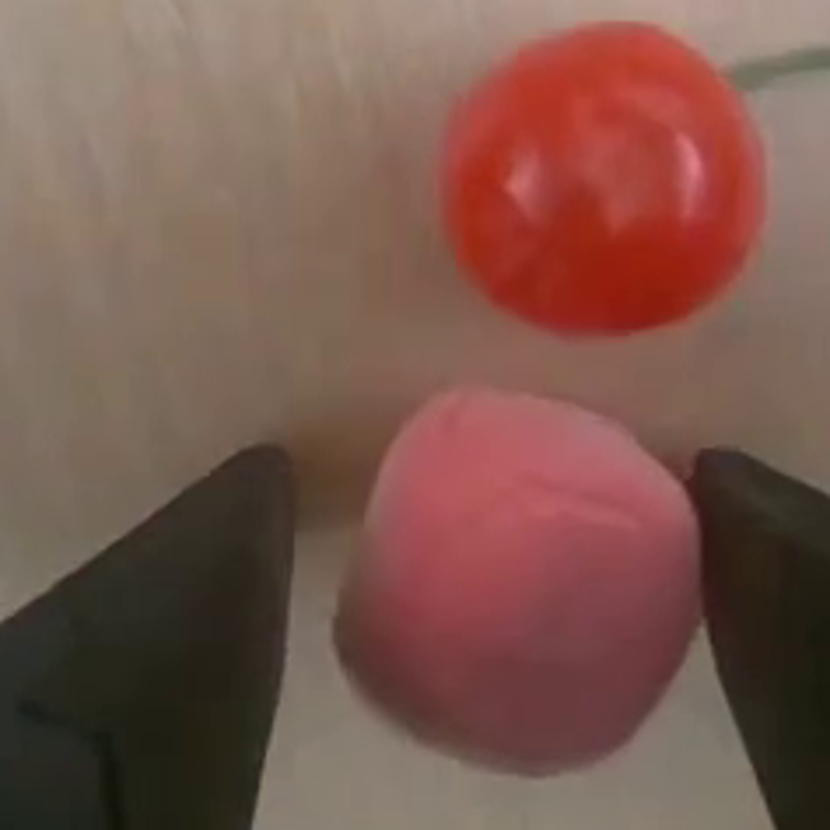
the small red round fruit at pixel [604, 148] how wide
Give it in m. My estimate is 0.024m.
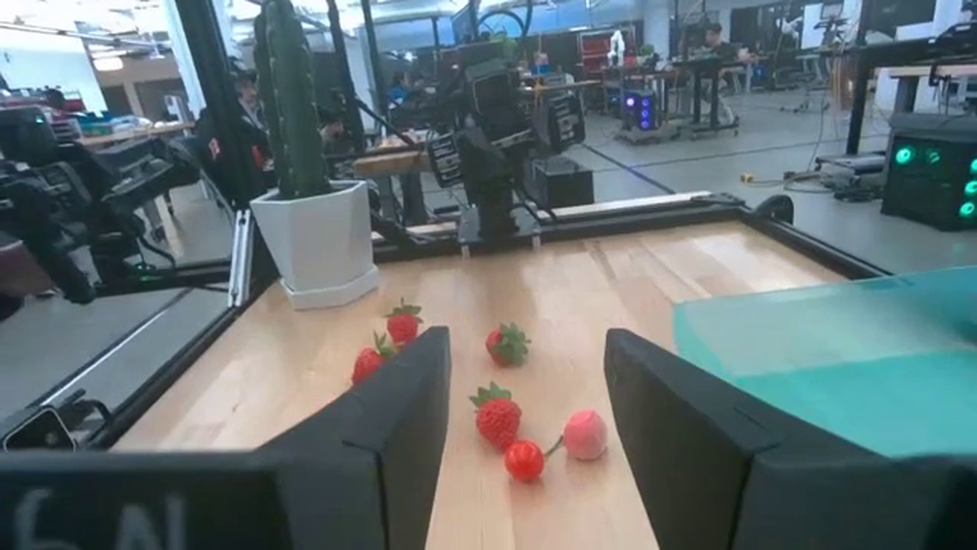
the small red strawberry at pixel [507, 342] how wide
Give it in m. My estimate is 0.039m.
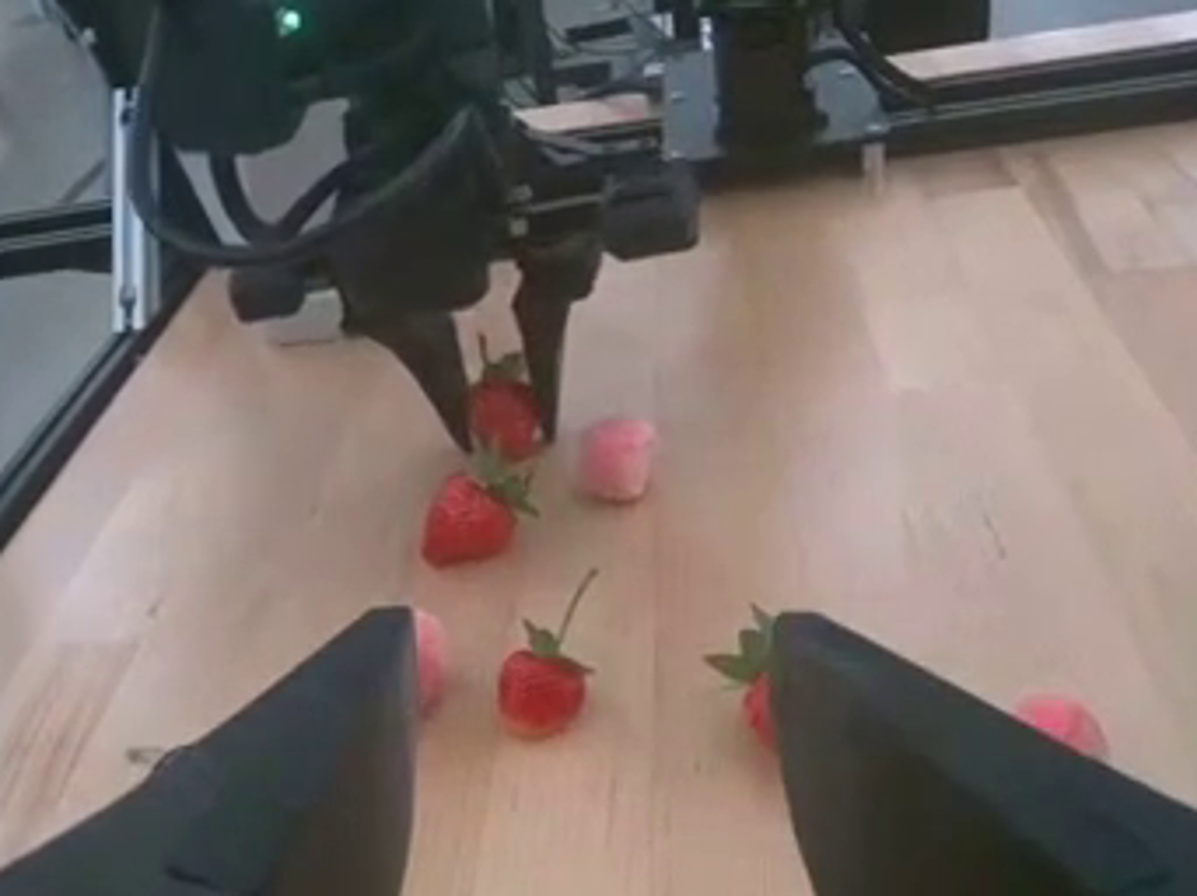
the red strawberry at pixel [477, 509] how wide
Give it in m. My estimate is 0.032m.
